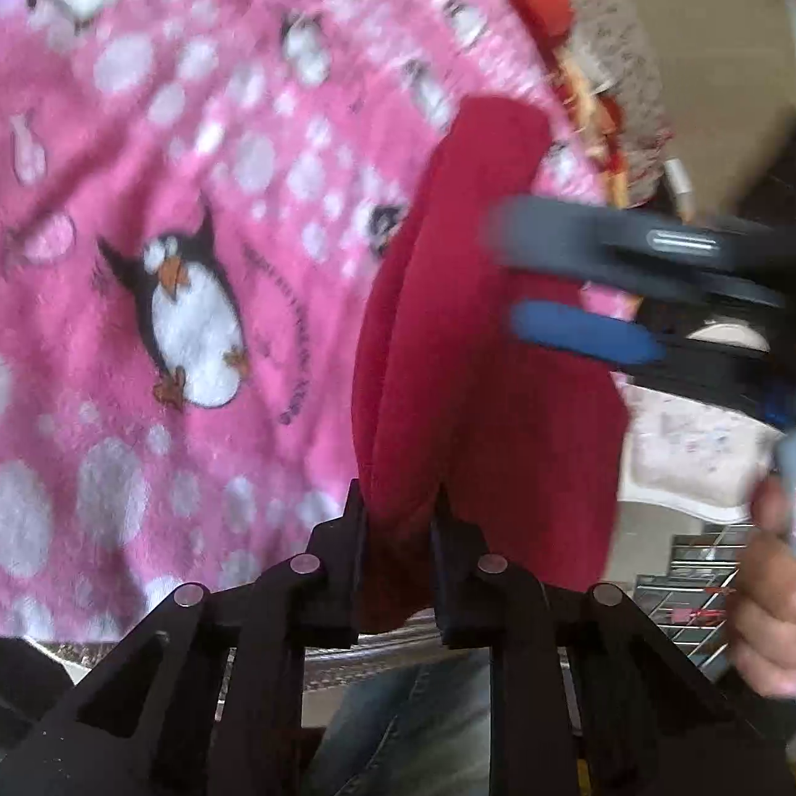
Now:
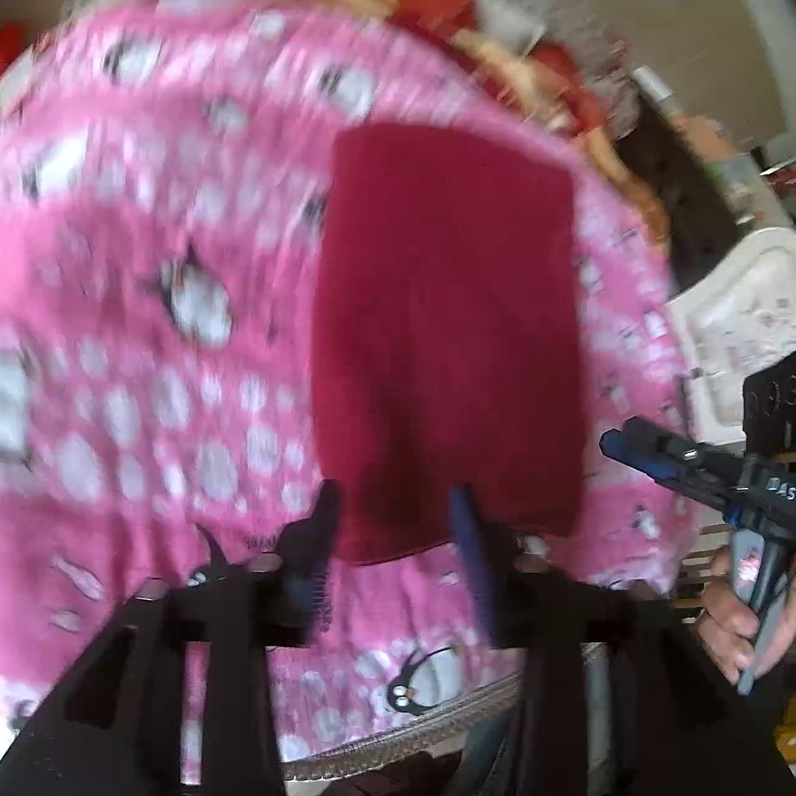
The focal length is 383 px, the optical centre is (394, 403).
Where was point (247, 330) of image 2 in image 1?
[336, 91]
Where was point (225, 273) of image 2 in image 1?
[335, 48]
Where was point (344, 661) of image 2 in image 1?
[289, 485]
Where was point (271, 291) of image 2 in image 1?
[365, 85]
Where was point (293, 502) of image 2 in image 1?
[311, 245]
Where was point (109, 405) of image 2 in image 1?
[193, 45]
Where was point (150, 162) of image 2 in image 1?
out of view
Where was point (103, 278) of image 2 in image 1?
out of view
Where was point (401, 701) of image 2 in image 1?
hidden
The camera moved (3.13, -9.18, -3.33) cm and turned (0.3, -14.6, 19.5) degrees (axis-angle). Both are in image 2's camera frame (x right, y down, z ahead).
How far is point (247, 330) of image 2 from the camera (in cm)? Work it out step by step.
In image 1: (336, 91)
Lens distortion: too large to triangulate
Depth ≈ 16.9 cm
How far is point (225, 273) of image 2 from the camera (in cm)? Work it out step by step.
In image 1: (335, 48)
Lens distortion: too large to triangulate
Depth ≈ 16.6 cm
